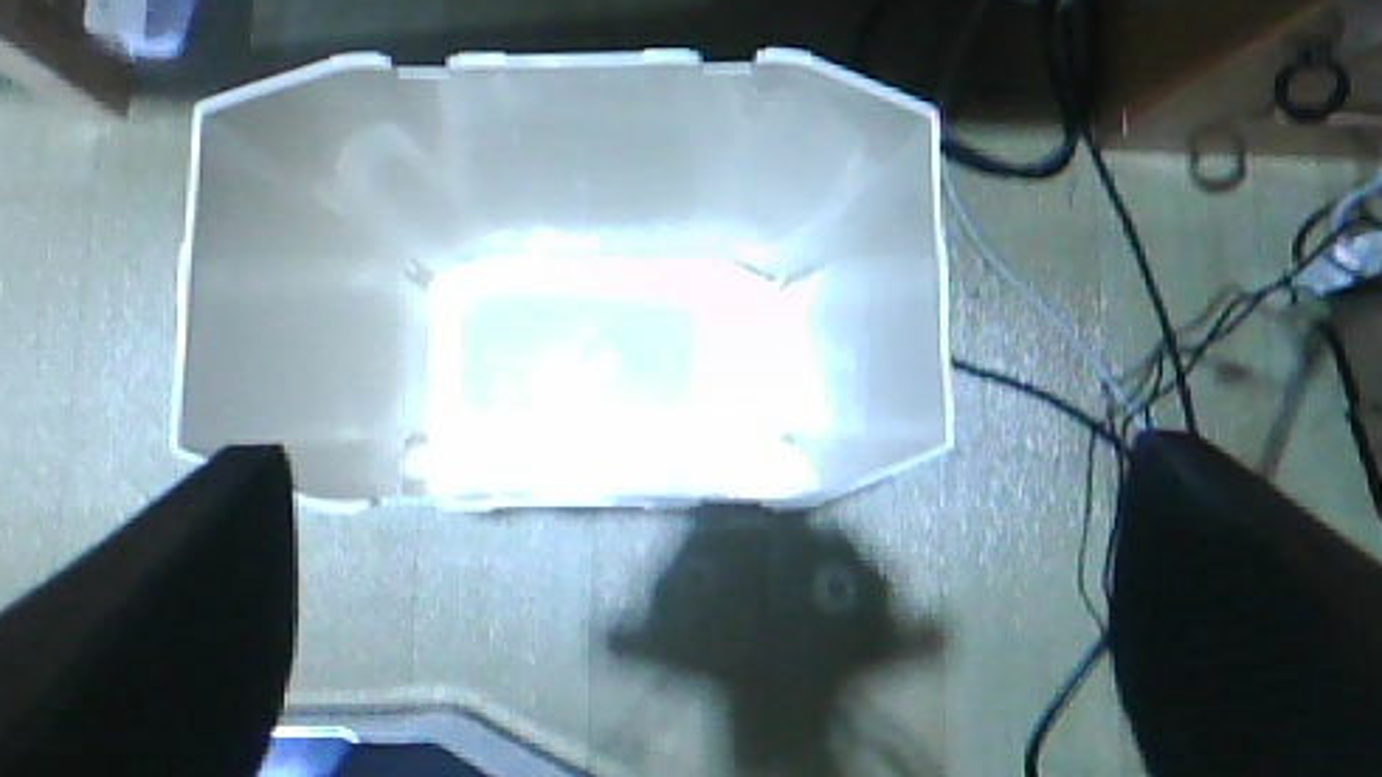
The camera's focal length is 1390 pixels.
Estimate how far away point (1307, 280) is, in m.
1.104
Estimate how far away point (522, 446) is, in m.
1.048
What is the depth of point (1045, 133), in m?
1.078
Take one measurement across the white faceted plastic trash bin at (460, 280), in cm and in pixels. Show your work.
Real size ≈ 38.6 cm
Endpoints: (182, 284), (945, 274)
Size in the image = √((945 − 182)² + (284 − 274)²) = 763 px
